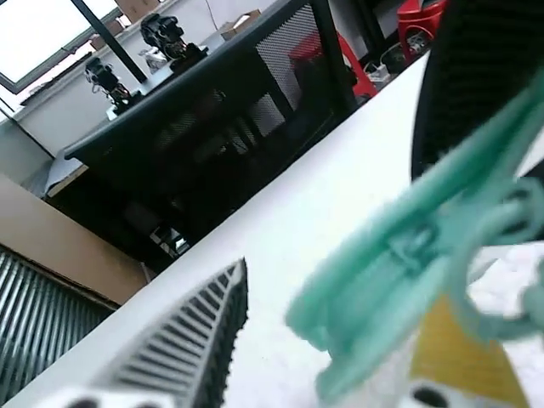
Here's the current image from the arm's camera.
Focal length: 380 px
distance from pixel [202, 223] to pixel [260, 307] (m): 0.36
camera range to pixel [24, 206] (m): 1.11
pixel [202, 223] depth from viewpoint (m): 0.73
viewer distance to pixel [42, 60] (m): 1.75
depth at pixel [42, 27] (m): 1.72
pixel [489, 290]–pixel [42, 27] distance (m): 2.05
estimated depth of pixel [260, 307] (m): 0.39
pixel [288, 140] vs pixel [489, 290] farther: pixel [288, 140]
